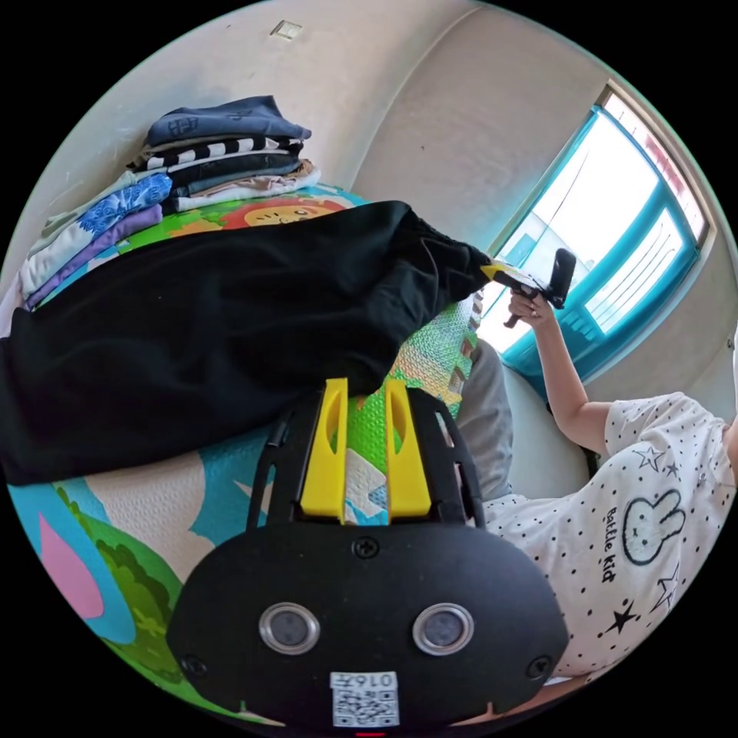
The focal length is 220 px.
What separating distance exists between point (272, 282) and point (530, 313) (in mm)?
409

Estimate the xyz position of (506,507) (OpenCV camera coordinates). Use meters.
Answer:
(0.213, 0.207, 0.264)

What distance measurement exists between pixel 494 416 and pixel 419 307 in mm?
223

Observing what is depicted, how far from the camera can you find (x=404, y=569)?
3.9 cm

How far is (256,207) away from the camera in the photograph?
322 millimetres

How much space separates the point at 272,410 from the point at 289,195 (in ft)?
1.842

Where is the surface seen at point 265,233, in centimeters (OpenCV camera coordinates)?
(-14.9, -20.0, 24.1)

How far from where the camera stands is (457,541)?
0.044 m

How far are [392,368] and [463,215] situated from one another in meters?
1.318

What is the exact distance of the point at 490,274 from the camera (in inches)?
12.01

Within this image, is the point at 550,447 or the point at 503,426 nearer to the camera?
the point at 503,426

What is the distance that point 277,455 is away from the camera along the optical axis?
76mm

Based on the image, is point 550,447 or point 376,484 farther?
point 550,447

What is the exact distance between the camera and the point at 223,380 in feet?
0.449

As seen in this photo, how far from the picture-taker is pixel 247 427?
0.130 meters

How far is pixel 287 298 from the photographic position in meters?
0.203

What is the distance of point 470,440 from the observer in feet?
1.071

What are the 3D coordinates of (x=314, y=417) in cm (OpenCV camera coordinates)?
(-2.5, 1.8, 9.2)

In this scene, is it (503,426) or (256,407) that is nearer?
(256,407)

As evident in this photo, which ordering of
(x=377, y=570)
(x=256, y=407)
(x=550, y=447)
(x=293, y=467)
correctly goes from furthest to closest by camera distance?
1. (x=550, y=447)
2. (x=256, y=407)
3. (x=293, y=467)
4. (x=377, y=570)

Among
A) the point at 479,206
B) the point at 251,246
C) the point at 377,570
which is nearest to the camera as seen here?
the point at 377,570

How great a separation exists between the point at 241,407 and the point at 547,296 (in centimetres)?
45.5

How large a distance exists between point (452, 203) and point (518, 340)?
1.046 m
